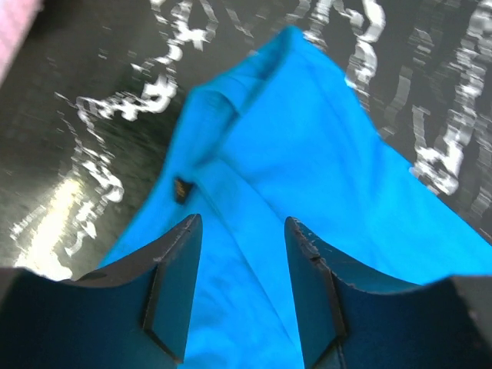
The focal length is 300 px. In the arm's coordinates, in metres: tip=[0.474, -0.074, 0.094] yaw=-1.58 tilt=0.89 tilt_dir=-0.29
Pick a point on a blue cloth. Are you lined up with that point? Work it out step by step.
Blue cloth: pixel (275, 141)
Where the gripper would land if it went straight down: (212, 211)
Gap right in the image ≈ 0.047 m
Gap up in the image ≈ 0.051 m
Image right, in the arm's axes = (cos(yaw), sin(yaw)) = (cos(-1.58), sin(-1.58)) = (-0.009, -1.000)
Image up, in the arm's axes = (-sin(yaw), cos(yaw)) = (1.000, -0.009)
Move = gap right × image right + gap up × image up = 0.047 × (-0.009, -1.000) + 0.051 × (1.000, -0.009) = (0.051, -0.047) m
Target = tip + move = (0.474, -0.074) + (0.051, -0.047) = (0.525, -0.121) m
Distance to move = √(0.051² + (-0.047)²) = 0.069 m
Lined up (within 0.02 m)? 0.069 ≥ 0.02, so no
